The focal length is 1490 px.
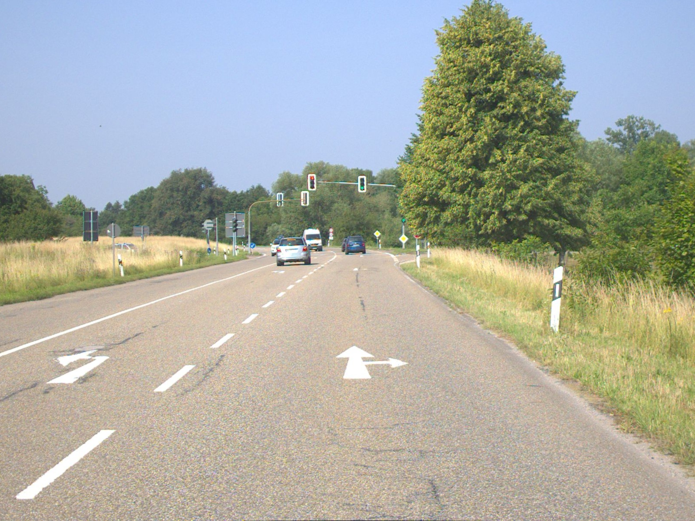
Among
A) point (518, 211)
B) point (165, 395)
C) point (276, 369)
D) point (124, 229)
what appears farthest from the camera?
point (518, 211)

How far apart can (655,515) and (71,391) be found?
782cm

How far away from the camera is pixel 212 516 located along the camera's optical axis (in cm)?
808

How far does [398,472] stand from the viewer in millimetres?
9487

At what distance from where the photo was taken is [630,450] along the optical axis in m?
10.5

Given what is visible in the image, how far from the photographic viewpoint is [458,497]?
8594mm

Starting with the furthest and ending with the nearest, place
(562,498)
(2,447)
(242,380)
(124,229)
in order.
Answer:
(124,229)
(242,380)
(2,447)
(562,498)

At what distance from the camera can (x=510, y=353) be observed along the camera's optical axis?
18776mm

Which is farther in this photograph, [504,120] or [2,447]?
[504,120]

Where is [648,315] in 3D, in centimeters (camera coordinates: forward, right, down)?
(2218, 449, 82)

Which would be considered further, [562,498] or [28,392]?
[28,392]

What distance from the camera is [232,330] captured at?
2404 centimetres

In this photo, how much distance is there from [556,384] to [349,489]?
21.7 ft

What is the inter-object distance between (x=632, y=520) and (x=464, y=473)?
181 centimetres

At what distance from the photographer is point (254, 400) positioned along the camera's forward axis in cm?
1378

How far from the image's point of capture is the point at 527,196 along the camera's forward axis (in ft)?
247

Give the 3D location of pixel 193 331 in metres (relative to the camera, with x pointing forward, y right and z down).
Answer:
(24.06, -2.49, 1.13)

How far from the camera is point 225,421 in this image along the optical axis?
40.1ft

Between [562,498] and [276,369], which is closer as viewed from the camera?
[562,498]

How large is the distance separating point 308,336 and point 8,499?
1382 cm

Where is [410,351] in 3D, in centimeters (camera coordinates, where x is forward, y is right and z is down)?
(1916, 81, 117)

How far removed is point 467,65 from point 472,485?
2751 inches

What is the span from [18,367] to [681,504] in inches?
422
